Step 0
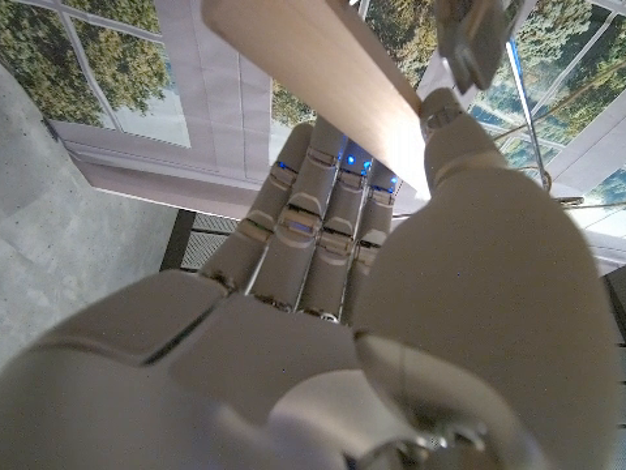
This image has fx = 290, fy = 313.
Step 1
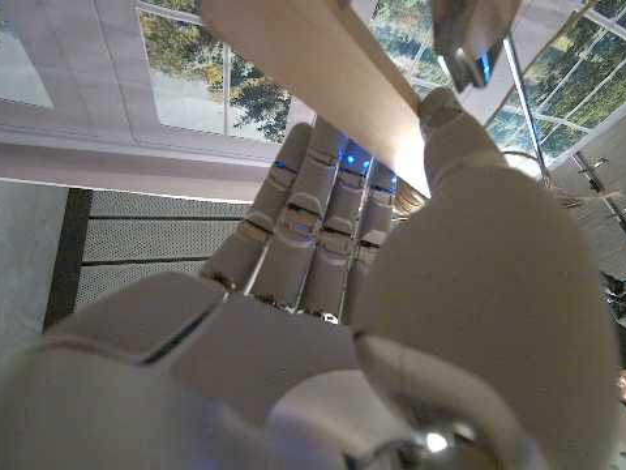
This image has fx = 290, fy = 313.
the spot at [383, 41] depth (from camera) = 20.3 in.
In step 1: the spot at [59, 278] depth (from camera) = 49.5 in.
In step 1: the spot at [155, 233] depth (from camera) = 55.9 in.
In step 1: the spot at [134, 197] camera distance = 57.8 in.
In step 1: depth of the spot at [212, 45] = 19.9 in.
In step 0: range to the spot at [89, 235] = 35.7 in.
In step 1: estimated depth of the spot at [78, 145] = 25.2 in.
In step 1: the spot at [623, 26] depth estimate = 21.1 in.
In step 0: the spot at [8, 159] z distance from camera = 25.6 in.
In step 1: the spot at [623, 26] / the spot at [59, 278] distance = 72.8 in.
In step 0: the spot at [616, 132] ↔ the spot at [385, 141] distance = 26.3 in.
